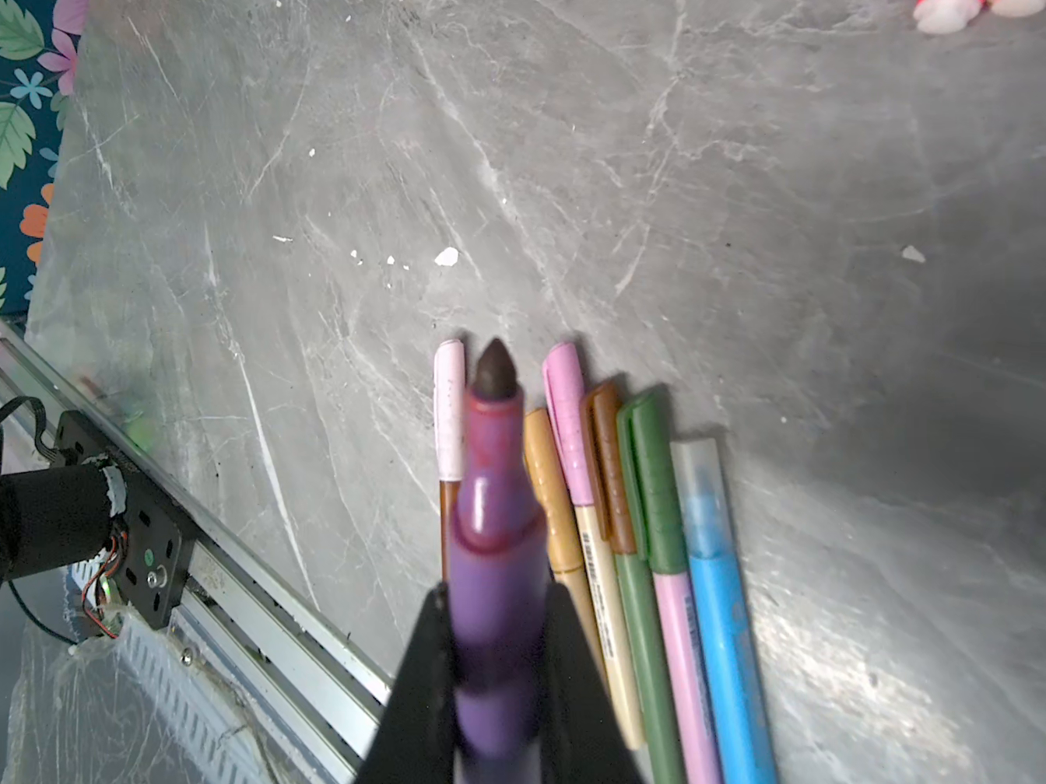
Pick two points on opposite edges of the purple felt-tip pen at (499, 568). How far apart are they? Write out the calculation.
Actual span ≈ 1.3 cm
Edge pixels: (450, 568), (547, 568)
Apparent span = 547 − 450 = 97 px
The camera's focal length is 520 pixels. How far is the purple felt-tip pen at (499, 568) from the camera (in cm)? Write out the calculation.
Distance = focal length × actual span ÷ apparent span = 520 × 1.3 ÷ 97 = 7.0 cm
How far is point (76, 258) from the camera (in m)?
0.469
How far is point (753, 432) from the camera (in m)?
0.181
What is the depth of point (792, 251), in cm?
17.8
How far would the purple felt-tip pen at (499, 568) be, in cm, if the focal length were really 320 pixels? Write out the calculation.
Distance = focal length × actual span ÷ apparent span = 320 × 1.3 ÷ 97 = 4.3 cm
